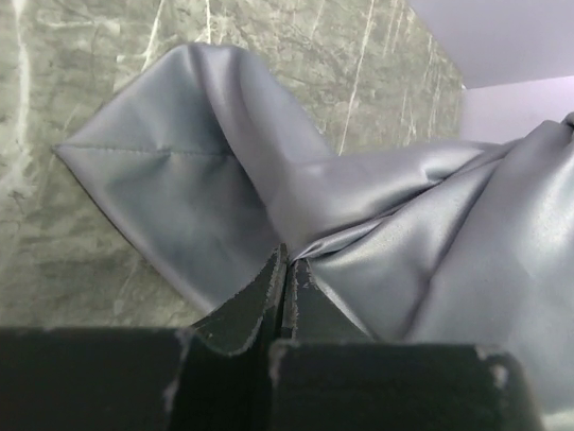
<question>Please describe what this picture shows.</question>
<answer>A dark gripper is pinching a smooth, shiny grey fabric above a mottled grey-green surface marked with pale streaks.</answer>
<question>What distance is pixel (154,290) from the camera at?</question>
<answer>22.4 cm.</answer>
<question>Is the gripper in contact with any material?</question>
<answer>Yes, the tips of the gripper are pinching a piece of fabric.</answer>
<question>camera to pixel (82,237) distance pls</question>
<answer>19.2 cm.</answer>
<question>Is it more than 31 cm from the camera to the pillowcase near (413,228)? Return a boolean.</question>
<answer>False</answer>
